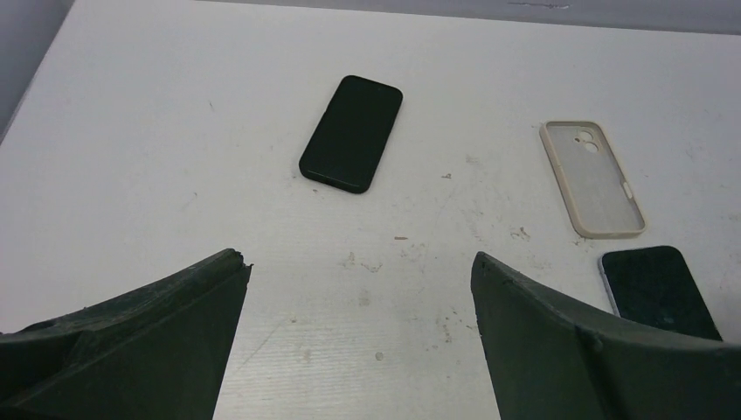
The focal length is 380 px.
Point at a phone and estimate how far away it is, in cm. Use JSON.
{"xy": [346, 146], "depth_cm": 39.7}
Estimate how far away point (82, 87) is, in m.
0.415
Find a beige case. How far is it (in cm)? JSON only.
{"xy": [603, 209], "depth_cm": 40.0}
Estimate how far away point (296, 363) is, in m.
0.300
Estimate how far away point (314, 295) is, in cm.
32.8
